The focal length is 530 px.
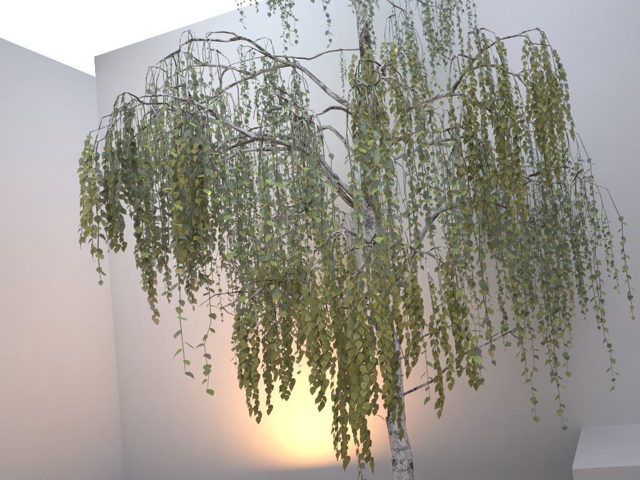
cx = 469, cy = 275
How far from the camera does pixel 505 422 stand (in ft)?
9.83

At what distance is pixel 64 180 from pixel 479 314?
301cm

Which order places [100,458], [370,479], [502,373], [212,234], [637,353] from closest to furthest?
[212,234] → [637,353] → [502,373] → [370,479] → [100,458]

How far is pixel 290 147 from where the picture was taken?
2361mm

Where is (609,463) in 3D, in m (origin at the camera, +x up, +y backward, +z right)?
(-0.79, -2.22, 0.61)

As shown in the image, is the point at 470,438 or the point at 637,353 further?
the point at 470,438

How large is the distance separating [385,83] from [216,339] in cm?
201

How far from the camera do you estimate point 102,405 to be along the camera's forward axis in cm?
362

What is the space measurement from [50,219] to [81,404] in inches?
48.7

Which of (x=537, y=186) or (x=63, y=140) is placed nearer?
(x=537, y=186)

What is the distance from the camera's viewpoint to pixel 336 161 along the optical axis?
11.0ft

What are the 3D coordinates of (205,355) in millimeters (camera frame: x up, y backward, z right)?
(-312, -2042, -1014)

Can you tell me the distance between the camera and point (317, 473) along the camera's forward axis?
331cm

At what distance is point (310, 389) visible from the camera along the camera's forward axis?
59.5 inches

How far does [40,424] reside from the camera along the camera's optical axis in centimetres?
323

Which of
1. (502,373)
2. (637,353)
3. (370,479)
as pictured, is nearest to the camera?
(637,353)

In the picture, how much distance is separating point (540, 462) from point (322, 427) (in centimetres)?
138

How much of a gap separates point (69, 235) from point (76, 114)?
2.92 ft

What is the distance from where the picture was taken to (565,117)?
2.96m

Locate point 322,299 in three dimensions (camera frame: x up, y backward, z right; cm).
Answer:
(-7, -155, -43)

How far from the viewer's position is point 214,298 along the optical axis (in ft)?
11.7

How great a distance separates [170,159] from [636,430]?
7.88ft

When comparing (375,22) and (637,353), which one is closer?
(637,353)
